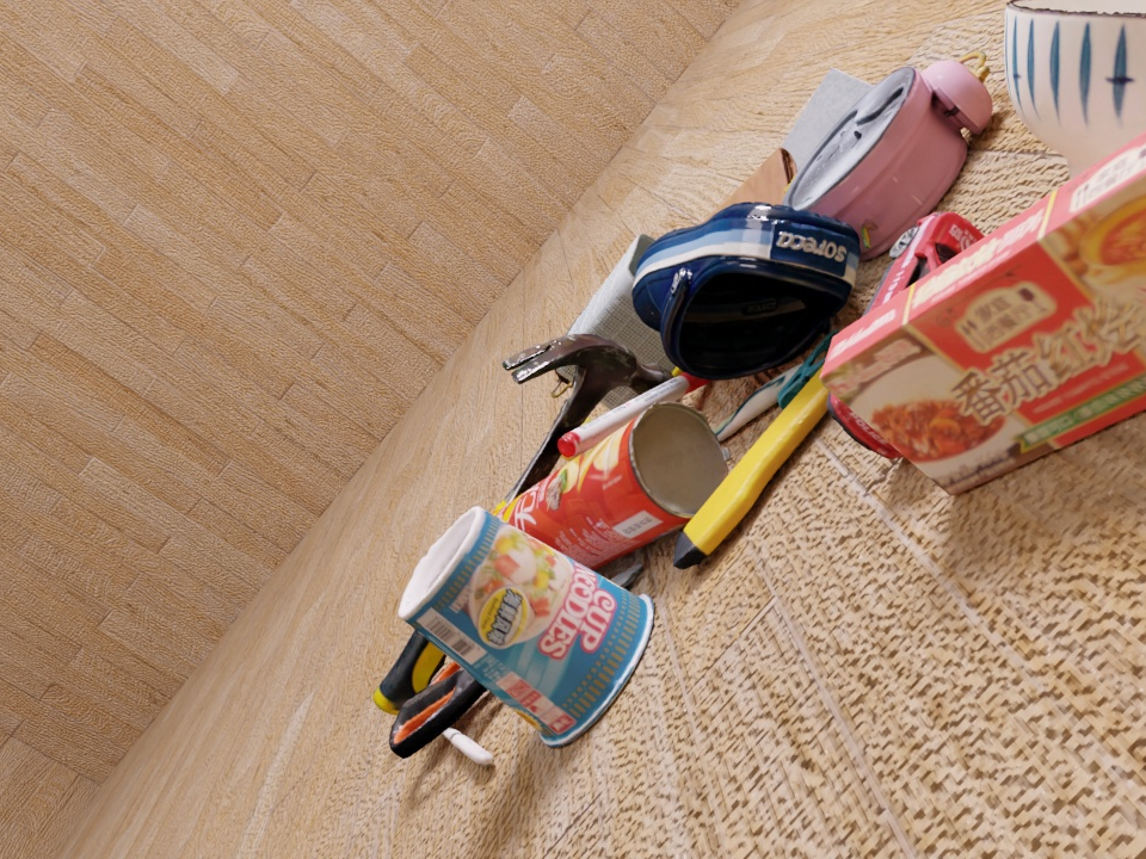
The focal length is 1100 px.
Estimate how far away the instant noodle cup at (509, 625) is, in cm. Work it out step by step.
Opposite edges: (438, 537), (622, 690)
Real span across the view: about 12.8 cm
Span in pixels = sqrt((622 - 438)^2 + (690 - 537)^2) = 239 px
Distance = focal length * real span / span in pixels = 1100 * 12.8 / 239 = 58.9 cm
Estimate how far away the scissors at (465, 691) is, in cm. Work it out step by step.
Opposite edges: (392, 752), (636, 558)
Real span across the view: about 20.2 cm
Span in pixels = sqrt((636 - 392)^2 + (752 - 558)^2) = 312 px
Distance = focal length * real span / span in pixels = 1100 * 20.2 / 312 = 71.2 cm
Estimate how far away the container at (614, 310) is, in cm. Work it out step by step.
Opposite edges: (642, 234), (666, 380)
Real span across the view: about 11.9 cm
Span in pixels = sqrt((666 - 642)^2 + (380 - 234)^2) = 148 px
Distance = focal length * real span / span in pixels = 1100 * 11.9 / 148 = 88.4 cm
